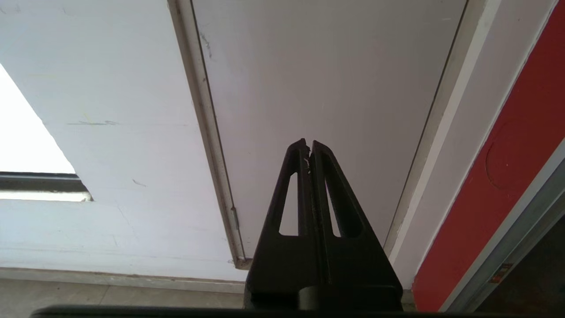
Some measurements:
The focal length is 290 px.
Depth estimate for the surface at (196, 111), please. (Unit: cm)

Estimated at 66.4 cm.

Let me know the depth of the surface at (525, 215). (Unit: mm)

I'd say 529 mm.

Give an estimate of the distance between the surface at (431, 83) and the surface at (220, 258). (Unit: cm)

They're about 88.3 cm apart.

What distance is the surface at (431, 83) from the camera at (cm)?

Depth: 60.4 cm.

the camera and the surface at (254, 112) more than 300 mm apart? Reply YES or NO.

YES

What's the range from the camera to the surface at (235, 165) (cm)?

I'd say 79.6 cm.

